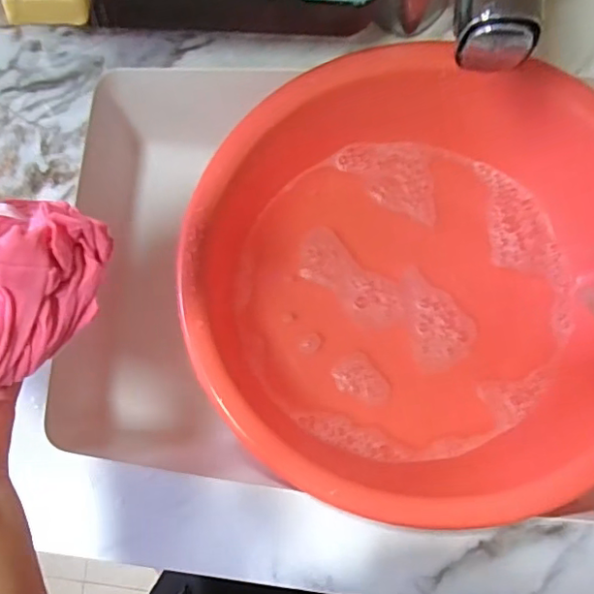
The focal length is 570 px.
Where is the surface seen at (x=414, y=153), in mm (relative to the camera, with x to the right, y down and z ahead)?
(97, -125, 563)

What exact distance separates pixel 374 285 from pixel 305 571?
251 mm

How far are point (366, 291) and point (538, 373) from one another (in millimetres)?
159

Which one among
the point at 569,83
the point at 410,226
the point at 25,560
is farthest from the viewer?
the point at 410,226

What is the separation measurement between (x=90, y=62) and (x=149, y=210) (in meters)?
0.141

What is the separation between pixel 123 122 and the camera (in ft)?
1.714

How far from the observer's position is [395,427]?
51.2cm

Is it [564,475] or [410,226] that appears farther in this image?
[410,226]

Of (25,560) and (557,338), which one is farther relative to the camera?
(557,338)

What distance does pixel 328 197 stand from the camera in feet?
1.810

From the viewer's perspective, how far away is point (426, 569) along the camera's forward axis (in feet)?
1.357

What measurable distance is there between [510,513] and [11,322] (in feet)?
1.194

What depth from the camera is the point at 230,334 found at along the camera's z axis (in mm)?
499

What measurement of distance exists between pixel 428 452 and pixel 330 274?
0.567ft

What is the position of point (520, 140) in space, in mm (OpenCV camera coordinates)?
(174, -124, 536)

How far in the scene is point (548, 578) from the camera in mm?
425

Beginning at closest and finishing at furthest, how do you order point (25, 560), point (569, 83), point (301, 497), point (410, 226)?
point (25, 560)
point (301, 497)
point (569, 83)
point (410, 226)

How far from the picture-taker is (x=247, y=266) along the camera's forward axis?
52.3 cm

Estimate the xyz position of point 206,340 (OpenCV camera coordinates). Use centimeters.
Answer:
(-7.0, 3.4, 42.4)

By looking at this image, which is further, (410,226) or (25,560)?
(410,226)

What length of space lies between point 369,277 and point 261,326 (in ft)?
0.345

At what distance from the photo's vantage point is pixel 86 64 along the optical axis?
470mm

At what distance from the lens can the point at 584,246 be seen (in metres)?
0.547
